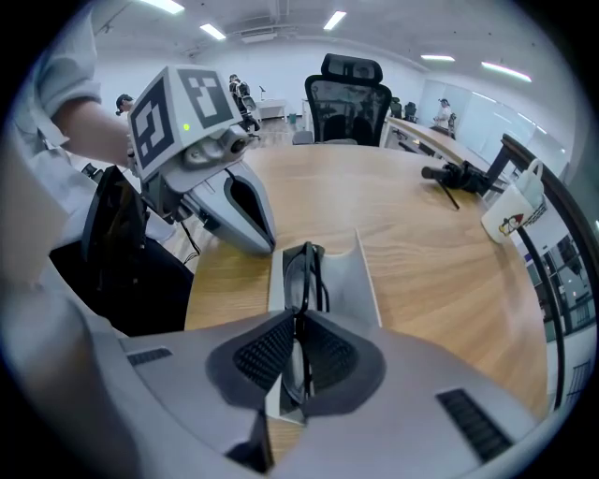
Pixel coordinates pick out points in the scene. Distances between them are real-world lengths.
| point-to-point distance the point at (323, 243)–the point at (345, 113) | 893 mm. |
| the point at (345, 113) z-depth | 635 mm. |
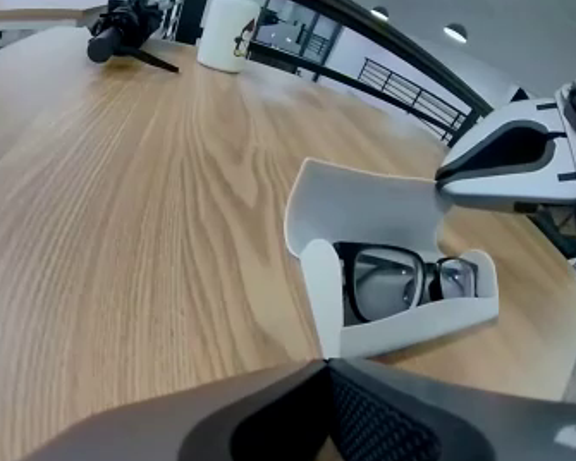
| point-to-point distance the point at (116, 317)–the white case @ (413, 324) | 147 mm. |
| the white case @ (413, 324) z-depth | 129 mm. |
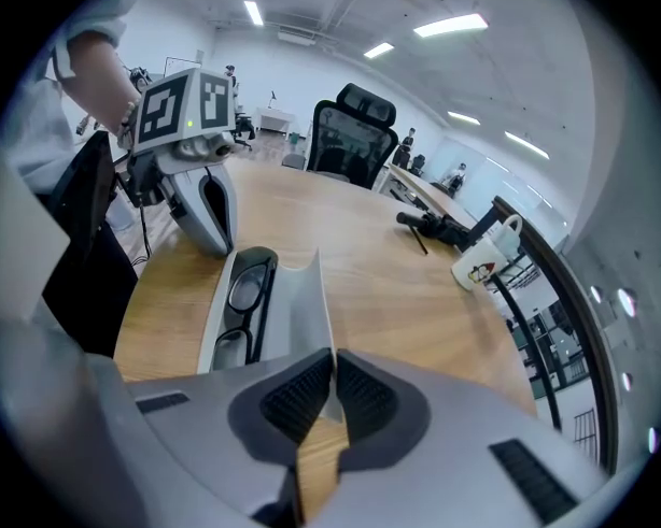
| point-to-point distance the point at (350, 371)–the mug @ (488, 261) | 405 mm. |
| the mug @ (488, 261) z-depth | 278 mm. |
